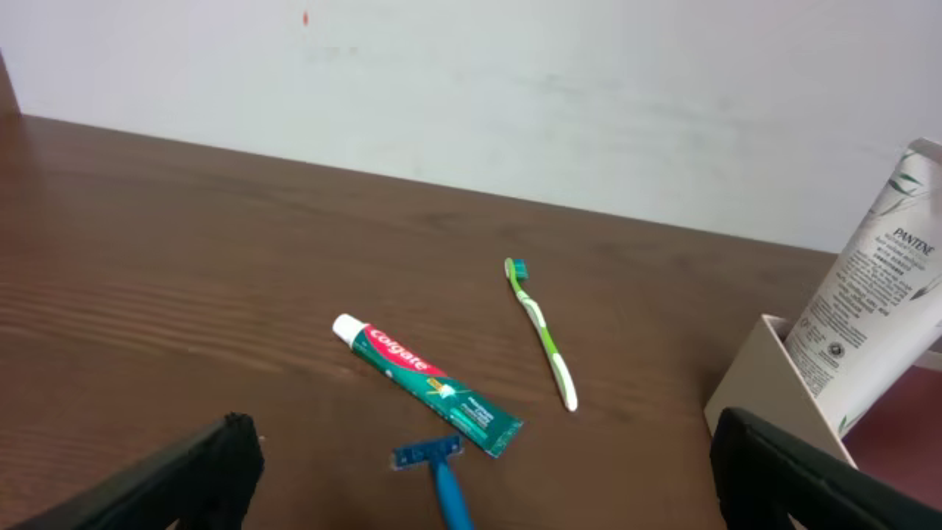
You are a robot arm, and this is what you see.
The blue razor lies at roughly 28.0 cm from the camera.
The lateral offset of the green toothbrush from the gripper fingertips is 3.8 cm right.
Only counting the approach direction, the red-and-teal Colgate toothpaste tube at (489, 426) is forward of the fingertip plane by 14.8 cm.
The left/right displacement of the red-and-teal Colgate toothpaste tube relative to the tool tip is 0.9 cm right.
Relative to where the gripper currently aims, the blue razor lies 2.6 cm left and 14.9 cm down.
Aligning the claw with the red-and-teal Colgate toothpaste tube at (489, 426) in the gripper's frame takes 0.9 cm right and 14.4 cm down.
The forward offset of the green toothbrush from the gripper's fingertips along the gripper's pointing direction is 33.6 cm.
